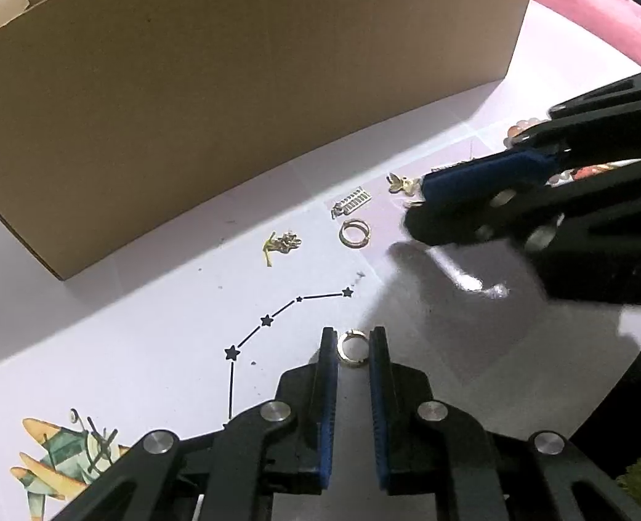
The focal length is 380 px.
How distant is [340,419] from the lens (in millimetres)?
117

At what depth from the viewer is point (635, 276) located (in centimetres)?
5.7

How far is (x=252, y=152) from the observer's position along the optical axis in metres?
0.160

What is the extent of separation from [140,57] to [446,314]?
0.138 meters

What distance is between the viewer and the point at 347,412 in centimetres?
11.8

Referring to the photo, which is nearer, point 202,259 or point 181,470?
point 181,470

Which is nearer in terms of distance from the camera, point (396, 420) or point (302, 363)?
point (396, 420)

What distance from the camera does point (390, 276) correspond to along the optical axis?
0.143 meters

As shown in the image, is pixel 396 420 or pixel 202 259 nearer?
pixel 396 420

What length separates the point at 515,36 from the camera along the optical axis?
0.185 m

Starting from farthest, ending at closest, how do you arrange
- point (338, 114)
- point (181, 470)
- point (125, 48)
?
point (338, 114), point (125, 48), point (181, 470)

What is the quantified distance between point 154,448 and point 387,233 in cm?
11.9

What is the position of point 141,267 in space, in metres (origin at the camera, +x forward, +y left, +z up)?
(0.150, 0.077, -0.004)

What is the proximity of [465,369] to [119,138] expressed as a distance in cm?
14.7

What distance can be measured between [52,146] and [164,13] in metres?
0.057

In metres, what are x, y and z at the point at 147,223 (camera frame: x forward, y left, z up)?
(0.155, 0.077, 0.016)

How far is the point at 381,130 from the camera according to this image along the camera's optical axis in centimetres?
18.7

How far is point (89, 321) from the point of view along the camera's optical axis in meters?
0.137

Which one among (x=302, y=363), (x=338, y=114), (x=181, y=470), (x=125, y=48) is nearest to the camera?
(x=181, y=470)

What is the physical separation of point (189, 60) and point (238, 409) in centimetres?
11.8

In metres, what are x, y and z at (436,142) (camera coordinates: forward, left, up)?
(0.182, -0.059, 0.061)

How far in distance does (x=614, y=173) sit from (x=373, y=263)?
94mm

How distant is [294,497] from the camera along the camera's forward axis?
0.103m
